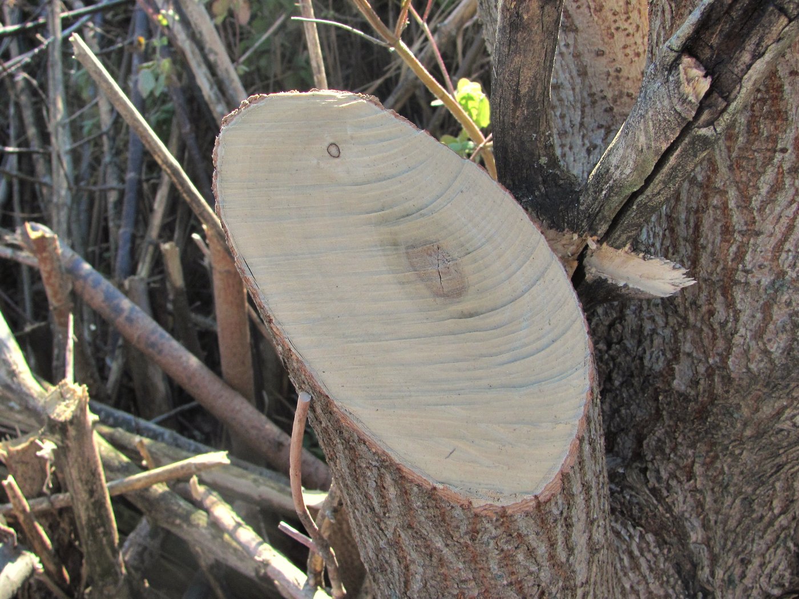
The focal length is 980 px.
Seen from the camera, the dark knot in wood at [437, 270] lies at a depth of 38 cm.
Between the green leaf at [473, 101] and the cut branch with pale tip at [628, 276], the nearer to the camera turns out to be the cut branch with pale tip.
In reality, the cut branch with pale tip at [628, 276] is 2 cm wide.
